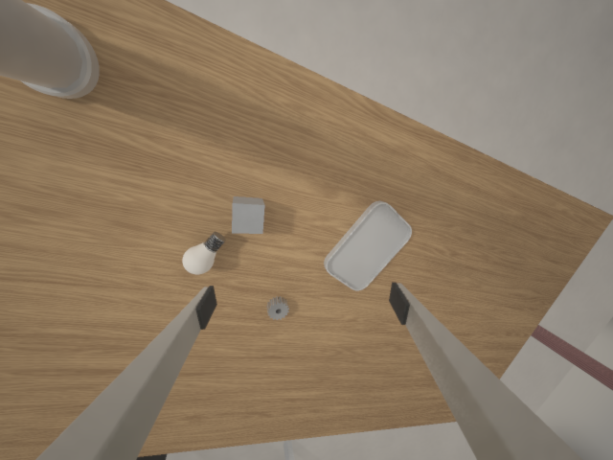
Of the bulb at [203, 254] and the tray at [368, 246], which has the smaller depth?
the bulb
Is the point at [515, 180] less than 0.4 metres from the camera? Write 1 for yes and 0 for no.
0
From where this photo was taken, how far away is the gear at [278, 308]?
0.477 metres
